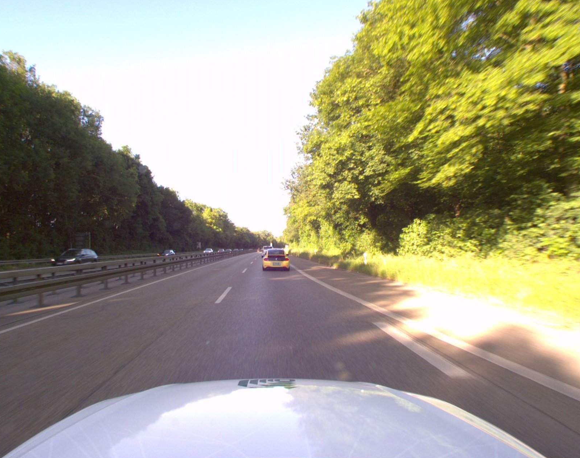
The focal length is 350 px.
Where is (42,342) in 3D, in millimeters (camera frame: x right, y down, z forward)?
(-4069, 1837, 5332)

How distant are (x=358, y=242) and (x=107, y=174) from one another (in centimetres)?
3085

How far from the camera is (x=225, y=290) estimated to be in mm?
12027

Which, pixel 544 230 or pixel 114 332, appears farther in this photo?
pixel 544 230

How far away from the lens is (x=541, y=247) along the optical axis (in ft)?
46.0

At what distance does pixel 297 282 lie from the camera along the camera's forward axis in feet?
50.0

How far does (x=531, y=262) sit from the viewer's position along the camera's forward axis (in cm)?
1285

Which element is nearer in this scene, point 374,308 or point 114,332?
point 114,332

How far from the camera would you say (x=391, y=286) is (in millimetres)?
13545

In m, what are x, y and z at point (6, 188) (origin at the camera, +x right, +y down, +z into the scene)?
(-24.98, -3.57, 28.94)

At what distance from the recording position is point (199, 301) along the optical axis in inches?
387

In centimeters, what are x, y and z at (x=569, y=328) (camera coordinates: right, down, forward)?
(507, 183, 680)

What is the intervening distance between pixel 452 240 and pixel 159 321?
50.5ft

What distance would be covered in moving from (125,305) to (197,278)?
7755 millimetres

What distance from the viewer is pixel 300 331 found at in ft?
20.5

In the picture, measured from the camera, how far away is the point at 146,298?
1008 cm

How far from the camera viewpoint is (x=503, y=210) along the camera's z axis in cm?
1515

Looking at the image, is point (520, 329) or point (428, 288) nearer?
point (520, 329)

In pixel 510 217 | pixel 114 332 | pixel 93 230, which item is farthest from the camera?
pixel 93 230

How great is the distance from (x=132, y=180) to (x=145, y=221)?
16.7 metres

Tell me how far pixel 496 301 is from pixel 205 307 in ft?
24.9

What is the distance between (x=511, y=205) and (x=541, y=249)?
2.87 meters

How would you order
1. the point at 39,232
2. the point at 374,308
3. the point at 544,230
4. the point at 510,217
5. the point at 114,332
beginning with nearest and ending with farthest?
the point at 114,332 < the point at 374,308 < the point at 544,230 < the point at 510,217 < the point at 39,232
